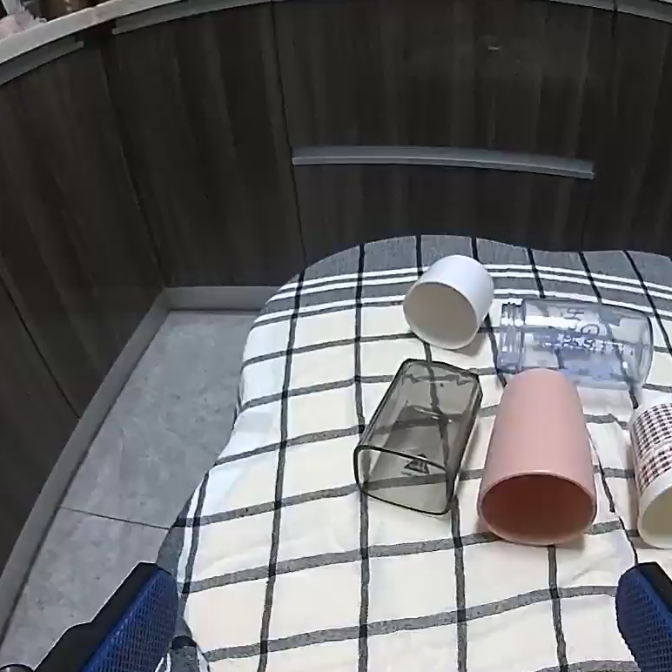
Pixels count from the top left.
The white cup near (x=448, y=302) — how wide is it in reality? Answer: 64 mm
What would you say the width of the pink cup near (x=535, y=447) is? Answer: 66 mm
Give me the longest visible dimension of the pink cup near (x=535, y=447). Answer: 121 mm
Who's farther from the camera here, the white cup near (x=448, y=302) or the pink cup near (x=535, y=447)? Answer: the white cup
